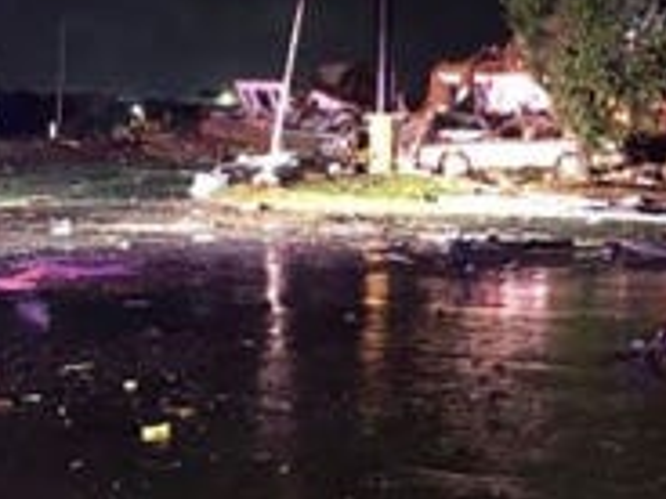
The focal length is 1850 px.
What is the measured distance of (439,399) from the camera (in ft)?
38.9

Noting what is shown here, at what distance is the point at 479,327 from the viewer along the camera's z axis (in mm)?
15865

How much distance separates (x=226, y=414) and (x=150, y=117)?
52.6 metres

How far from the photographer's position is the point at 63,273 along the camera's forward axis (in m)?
20.6

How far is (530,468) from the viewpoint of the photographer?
379 inches

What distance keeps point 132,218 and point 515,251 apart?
25.2ft

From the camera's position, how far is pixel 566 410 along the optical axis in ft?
37.8

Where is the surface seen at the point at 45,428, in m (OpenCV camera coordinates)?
(-1.65, 1.02, 10.85)

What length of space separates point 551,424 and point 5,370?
4.17m

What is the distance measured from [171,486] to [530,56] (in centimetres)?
3220

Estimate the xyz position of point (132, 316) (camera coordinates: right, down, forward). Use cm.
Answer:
(-176, 58, 1650)

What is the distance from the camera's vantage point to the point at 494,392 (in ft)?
40.0

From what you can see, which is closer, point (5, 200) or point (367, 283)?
point (367, 283)

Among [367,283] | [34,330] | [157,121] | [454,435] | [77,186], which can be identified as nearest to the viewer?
[454,435]

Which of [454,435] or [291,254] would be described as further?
[291,254]

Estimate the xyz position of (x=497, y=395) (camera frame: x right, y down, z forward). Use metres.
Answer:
(1.07, 0.95, 12.04)

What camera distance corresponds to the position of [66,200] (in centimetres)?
3357

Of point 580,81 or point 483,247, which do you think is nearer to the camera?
point 483,247

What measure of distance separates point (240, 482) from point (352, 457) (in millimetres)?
851

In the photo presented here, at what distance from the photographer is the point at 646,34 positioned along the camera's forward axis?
3930 centimetres

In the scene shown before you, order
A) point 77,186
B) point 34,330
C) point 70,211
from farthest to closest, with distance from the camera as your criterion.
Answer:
point 77,186 → point 70,211 → point 34,330

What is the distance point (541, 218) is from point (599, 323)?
14551 millimetres

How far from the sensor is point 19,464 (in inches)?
384
